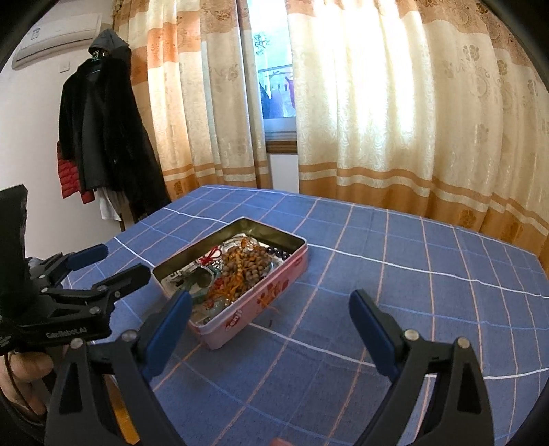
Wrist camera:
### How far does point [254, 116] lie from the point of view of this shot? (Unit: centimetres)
Approximately 82.5 cm.

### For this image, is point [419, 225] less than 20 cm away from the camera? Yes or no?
No.

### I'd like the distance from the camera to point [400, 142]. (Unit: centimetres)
63.6 cm, roughly.

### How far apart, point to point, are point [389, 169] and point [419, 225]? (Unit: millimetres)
They're about 392 mm apart.

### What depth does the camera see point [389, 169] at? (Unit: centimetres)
Estimated at 67.8 cm.

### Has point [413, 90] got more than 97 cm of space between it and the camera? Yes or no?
No.

